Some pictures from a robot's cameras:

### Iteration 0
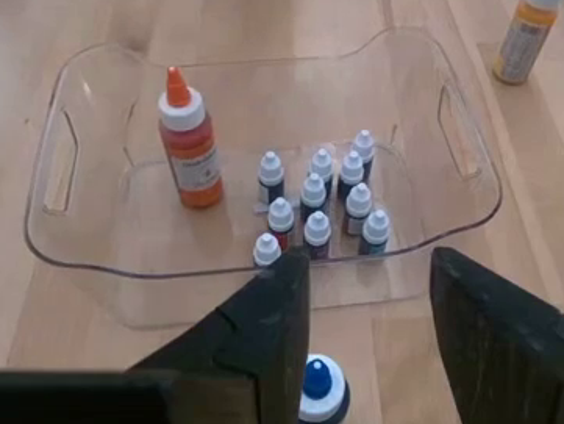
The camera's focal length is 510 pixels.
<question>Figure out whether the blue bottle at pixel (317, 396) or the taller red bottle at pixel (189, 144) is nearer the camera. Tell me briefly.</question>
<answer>the blue bottle</answer>
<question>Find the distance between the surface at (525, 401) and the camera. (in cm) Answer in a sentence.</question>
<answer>The depth is 6.4 cm.</answer>
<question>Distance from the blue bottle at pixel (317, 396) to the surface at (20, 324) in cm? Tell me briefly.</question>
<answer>~22.0 cm</answer>
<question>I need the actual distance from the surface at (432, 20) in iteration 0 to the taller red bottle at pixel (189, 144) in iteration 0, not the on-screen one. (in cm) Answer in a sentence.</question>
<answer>It comes to 34.4 cm.</answer>

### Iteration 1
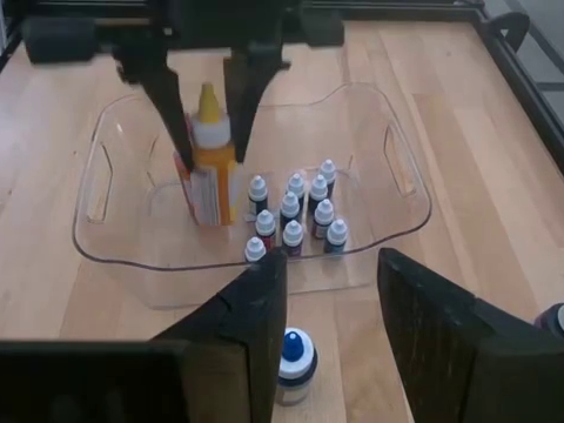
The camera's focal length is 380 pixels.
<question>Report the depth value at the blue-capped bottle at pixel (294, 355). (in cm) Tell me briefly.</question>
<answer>Looks like 23.1 cm.</answer>
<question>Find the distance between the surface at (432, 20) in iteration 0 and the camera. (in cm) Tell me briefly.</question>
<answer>Around 54.0 cm.</answer>
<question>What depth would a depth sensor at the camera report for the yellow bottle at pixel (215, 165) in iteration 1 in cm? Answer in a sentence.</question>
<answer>It's roughly 28.1 cm from the lens.</answer>

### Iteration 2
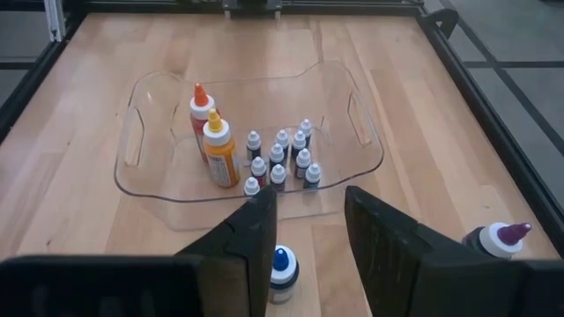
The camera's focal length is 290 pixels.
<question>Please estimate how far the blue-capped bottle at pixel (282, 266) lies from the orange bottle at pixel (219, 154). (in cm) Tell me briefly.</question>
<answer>Roughly 14.1 cm in a straight line.</answer>
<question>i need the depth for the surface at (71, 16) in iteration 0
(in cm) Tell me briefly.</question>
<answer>Looks like 54.8 cm.</answer>
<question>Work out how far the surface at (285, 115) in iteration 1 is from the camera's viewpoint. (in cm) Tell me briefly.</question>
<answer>Roughly 49.6 cm from the viewpoint.</answer>
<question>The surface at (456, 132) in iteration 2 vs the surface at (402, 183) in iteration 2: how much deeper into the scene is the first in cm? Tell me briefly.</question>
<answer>Estimated 6.1 cm.</answer>
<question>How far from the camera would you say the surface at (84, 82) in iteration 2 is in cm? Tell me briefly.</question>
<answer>48.2 cm.</answer>
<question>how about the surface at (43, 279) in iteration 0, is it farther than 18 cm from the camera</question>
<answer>Yep</answer>
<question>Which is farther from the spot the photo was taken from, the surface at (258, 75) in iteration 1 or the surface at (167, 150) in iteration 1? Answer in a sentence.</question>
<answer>That's the surface at (167, 150) in iteration 1.</answer>
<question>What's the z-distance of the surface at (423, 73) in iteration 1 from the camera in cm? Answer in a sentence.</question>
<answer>It's roughly 56.1 cm from the lens.</answer>
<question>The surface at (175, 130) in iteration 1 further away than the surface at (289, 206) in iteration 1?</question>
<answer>Nope</answer>
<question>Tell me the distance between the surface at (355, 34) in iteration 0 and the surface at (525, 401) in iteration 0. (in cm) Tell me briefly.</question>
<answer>About 51.1 cm apart.</answer>
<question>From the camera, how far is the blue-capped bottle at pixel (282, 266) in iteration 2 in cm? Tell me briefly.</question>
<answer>Depth: 23.0 cm.</answer>
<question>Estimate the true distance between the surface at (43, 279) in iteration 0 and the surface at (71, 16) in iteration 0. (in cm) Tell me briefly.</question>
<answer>Approximately 31.7 cm.</answer>
